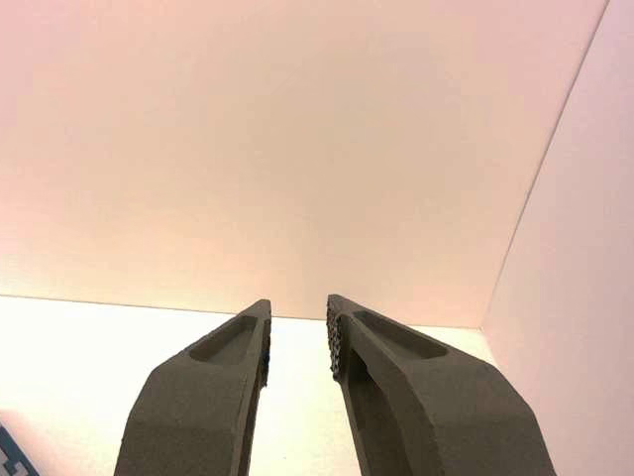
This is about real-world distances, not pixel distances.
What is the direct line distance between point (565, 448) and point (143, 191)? 0.559 metres
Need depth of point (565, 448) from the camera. 0.463 metres
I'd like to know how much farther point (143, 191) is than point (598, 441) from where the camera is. 0.095 metres
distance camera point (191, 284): 0.599 metres
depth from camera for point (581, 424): 0.448 metres
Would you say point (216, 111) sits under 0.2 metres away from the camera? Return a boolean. False
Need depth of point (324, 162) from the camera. 0.512 metres
